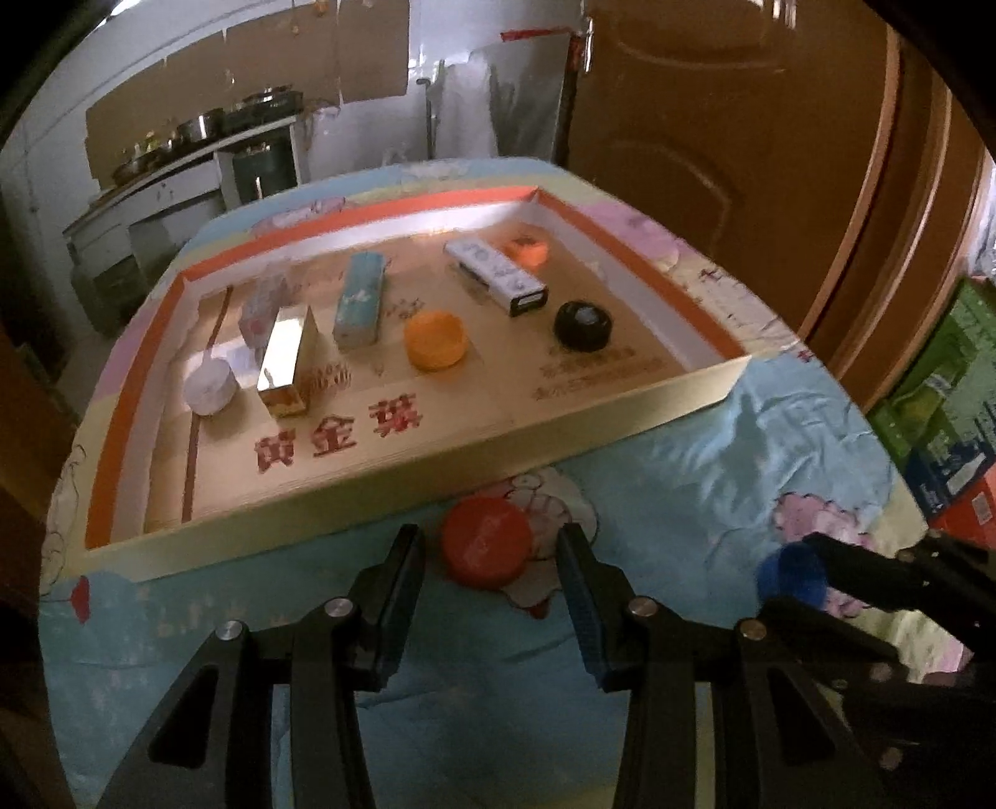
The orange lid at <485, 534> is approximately three centimetres in width.
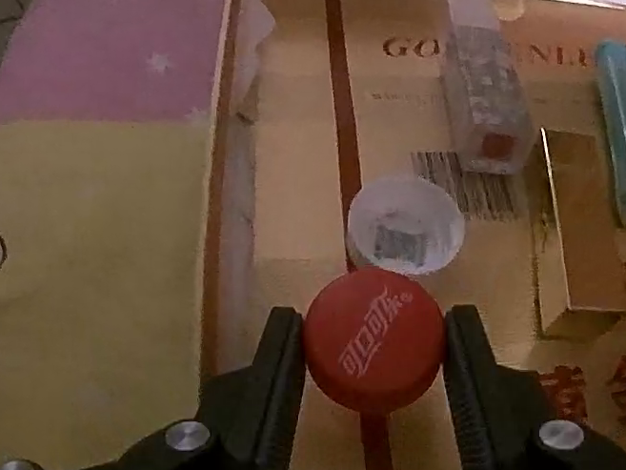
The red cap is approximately three centimetres in width.
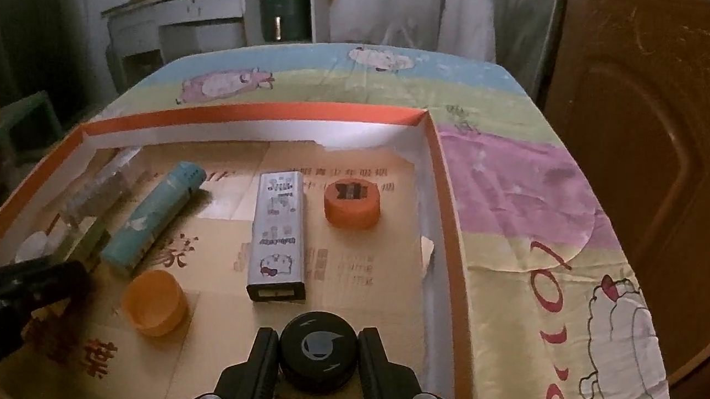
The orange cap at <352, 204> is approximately three centimetres in width.
